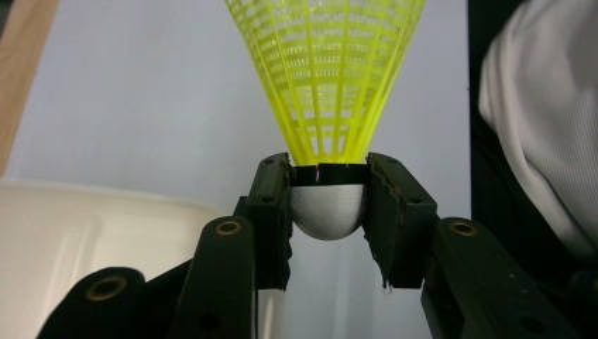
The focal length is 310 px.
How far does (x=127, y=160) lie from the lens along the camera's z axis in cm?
33.0

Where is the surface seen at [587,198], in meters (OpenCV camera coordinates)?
(0.270, 0.027, 0.282)

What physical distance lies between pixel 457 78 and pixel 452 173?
0.328 ft

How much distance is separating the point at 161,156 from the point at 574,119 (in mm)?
414

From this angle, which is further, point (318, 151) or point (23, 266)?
point (23, 266)

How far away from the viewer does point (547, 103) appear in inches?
12.03

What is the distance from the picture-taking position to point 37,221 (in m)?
0.33

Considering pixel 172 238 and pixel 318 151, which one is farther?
pixel 172 238

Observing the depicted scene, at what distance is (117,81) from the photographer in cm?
35.8

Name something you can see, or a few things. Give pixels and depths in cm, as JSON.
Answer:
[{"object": "sleeve", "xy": [542, 120], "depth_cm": 30.7}, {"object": "yellow skirt", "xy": [327, 75], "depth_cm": 8.6}]

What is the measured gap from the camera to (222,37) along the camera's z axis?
0.35 meters

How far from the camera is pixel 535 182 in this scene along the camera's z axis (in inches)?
12.13

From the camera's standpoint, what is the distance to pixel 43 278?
0.31 metres

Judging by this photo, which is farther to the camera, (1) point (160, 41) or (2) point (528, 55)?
(1) point (160, 41)

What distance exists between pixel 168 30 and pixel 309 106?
1.158 feet

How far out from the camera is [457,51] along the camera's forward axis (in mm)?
317

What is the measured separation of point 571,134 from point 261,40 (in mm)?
340

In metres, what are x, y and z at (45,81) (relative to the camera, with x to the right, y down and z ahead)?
(-0.308, -0.108, 0.371)
